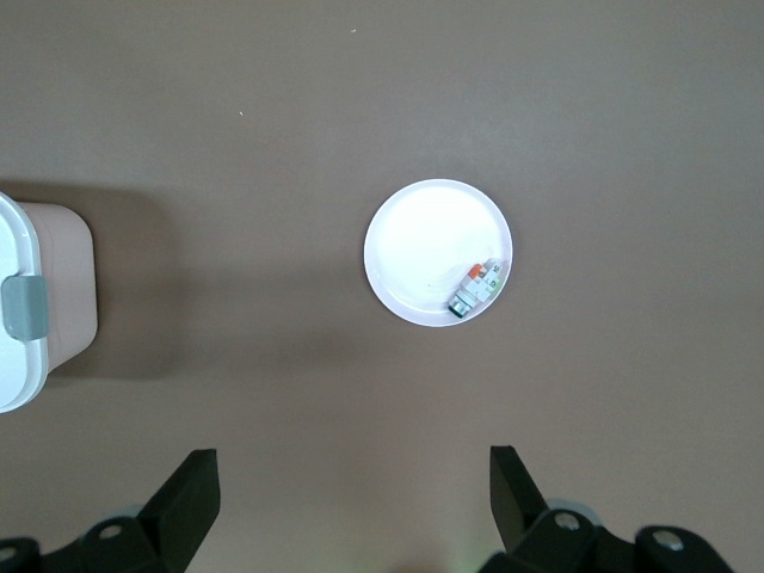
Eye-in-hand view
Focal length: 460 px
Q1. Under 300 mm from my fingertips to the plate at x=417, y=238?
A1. No

